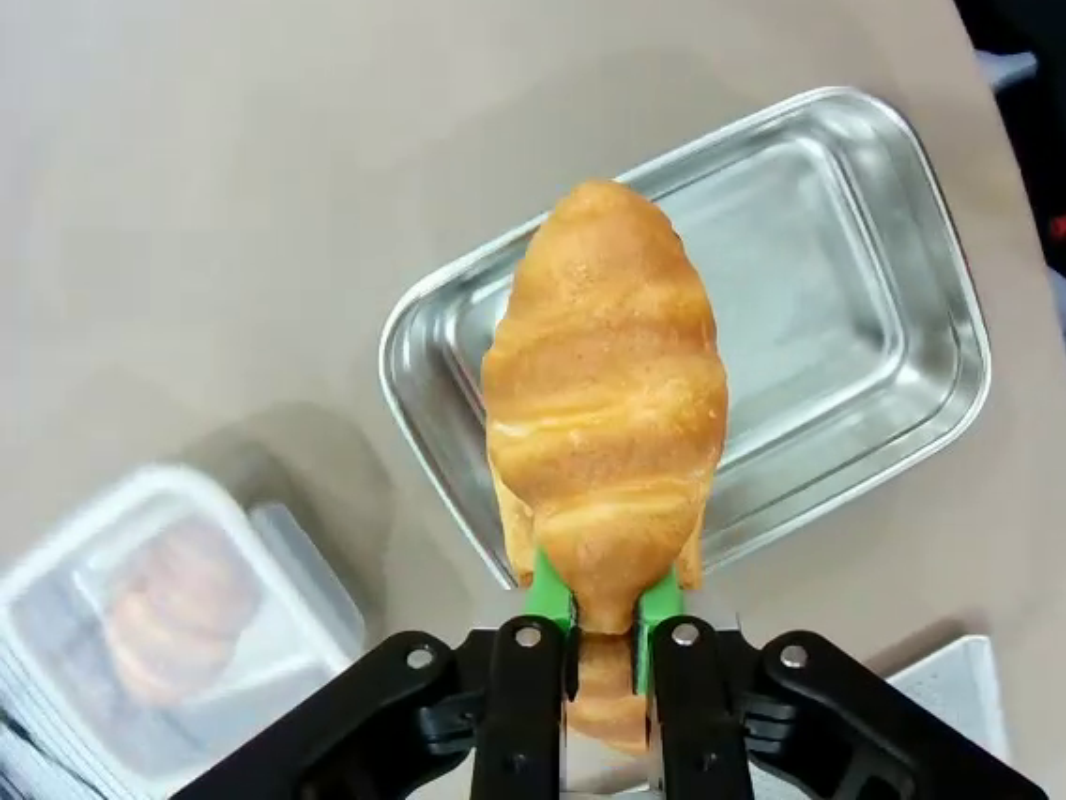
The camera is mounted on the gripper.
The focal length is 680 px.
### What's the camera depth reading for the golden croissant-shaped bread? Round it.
Estimated at 5 inches.

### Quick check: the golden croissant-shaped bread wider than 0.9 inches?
Yes

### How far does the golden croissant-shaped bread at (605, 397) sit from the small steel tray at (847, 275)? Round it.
~6 inches

